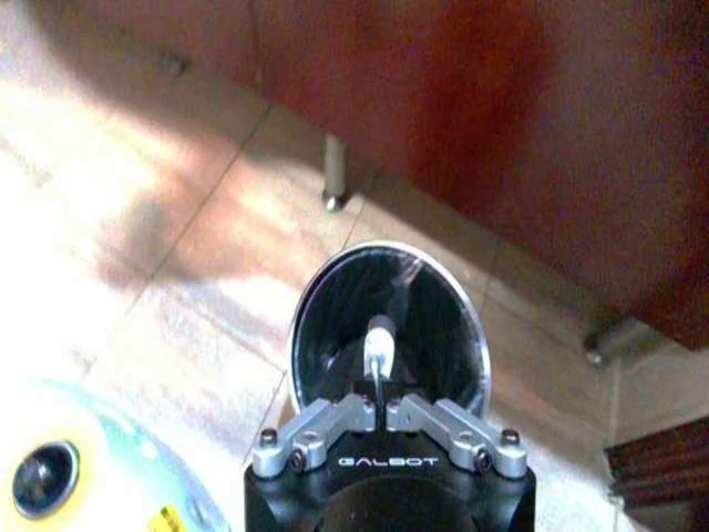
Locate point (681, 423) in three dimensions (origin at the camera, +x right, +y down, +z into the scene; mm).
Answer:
(496, 171, 545)

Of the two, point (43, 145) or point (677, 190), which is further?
point (43, 145)

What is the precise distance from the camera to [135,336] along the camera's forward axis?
0.716m

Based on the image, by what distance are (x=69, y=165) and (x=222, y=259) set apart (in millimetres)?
418

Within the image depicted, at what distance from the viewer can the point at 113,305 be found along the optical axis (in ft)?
2.408

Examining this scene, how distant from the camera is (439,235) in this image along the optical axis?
83.8 cm

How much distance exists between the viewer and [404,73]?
52.1cm

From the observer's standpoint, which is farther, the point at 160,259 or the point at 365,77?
the point at 160,259

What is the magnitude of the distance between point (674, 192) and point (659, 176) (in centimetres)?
2.4

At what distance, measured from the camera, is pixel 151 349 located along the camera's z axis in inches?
27.84

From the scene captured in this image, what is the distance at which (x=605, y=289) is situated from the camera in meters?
0.574

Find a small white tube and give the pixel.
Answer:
(380,338)

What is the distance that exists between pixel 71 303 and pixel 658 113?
0.997 meters

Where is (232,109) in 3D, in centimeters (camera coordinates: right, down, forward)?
(-32.8, -32.5, 94.1)

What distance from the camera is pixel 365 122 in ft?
1.999

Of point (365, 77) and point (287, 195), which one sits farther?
point (287, 195)

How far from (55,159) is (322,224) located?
643 mm

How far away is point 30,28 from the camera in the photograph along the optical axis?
0.981 meters
